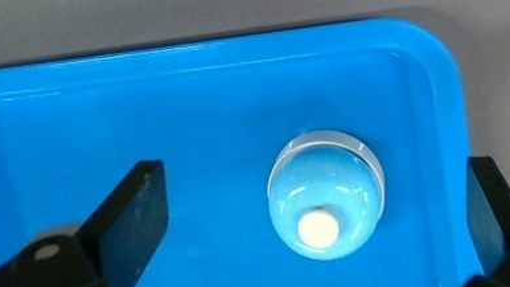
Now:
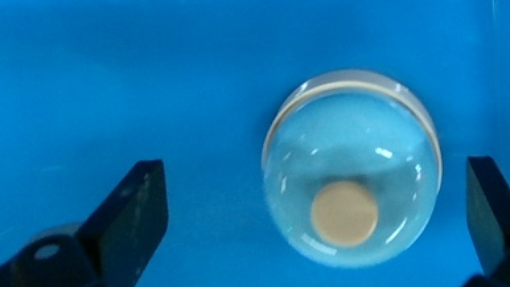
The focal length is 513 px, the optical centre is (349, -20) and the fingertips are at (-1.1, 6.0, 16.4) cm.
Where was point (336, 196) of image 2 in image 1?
[313, 217]
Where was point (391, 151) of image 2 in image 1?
[347, 187]
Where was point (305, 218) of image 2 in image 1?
[295, 231]
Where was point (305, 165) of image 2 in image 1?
[294, 197]
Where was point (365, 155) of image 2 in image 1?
[331, 191]
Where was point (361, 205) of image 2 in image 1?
[329, 222]
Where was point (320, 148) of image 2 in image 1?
[303, 187]
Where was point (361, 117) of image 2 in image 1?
[328, 166]
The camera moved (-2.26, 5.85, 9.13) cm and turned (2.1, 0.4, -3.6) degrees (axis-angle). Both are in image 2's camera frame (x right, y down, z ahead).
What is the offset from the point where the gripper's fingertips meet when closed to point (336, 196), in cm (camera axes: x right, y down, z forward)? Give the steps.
Same point in image 1: (313, 217)
Lens distortion: small
Without the rotation = (313, 217) rotated by (-2.1, -0.4, 3.6) degrees = (293, 237)
Disparity in x = 293 - 336 = -43 px
Pixels from centre = 293 - 349 = -56 px
Depth = (focal length * move right - pixels from centre * move ahead) / disparity = (513 * (-2.26) - (-56) * 9.13) / (-43) = (-1159.38 - (-511.28)) / (-43) = -648.1 / (-43) = 15.1 cm
Right of the camera = (x - centre x) * depth / focal length = (336 - 349) * 15.1 / 513 = -0.4 cm
Down from the camera = (y - centre y) * depth / focal length = (196 - (-20)) * 15.1 / 513 = 6.4 cm
From the fingertips = (right, down, depth) - fingertips = (-0.4, 6.4, 15.1) - (-1.1, 6.0, 16.4) = (0.7, 0.4, -1.3) cm
Is that point where the fingertips would close? yes
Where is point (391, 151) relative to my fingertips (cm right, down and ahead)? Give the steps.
Same point in image 1: (347, 187)
Lens distortion: small
Without the rotation = (347, 187) rotated by (-2.1, -0.4, 3.6) degrees = (330, 209)
Disparity in x = 330 - 391 = -61 px
Pixels from centre = 330 - 349 = -19 px
Depth = (focal length * move right - pixels from centre * move ahead) / disparity = (513 * (-2.26) - (-19) * 9.13) / (-61) = (-1159.38 - (-173.47)) / (-61) = -985.91 / (-61) = 16.2 cm
Right of the camera = (x - centre x) * depth / focal length = (391 - 349) * 16.2 / 513 = 1.3 cm
Down from the camera = (y - centre y) * depth / focal length = (151 - (-20)) * 16.2 / 513 = 5.4 cm
From the fingertips = (right, down, depth) - fingertips = (1.3, 5.4, 16.2) - (-1.1, 6.0, 16.4) = (2.4, -0.6, -0.2) cm
Is that point where the fingertips would close? maybe
